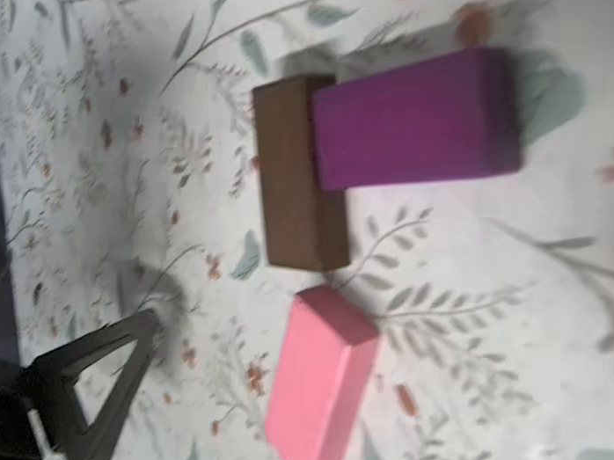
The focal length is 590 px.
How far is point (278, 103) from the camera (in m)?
0.199
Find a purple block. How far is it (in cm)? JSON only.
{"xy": [411, 124], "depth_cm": 15.6}
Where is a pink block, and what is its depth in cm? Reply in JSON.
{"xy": [328, 354], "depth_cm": 19.1}
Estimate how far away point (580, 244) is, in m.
0.137
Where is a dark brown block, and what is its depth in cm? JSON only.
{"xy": [305, 215], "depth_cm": 19.5}
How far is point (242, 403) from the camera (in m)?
0.264
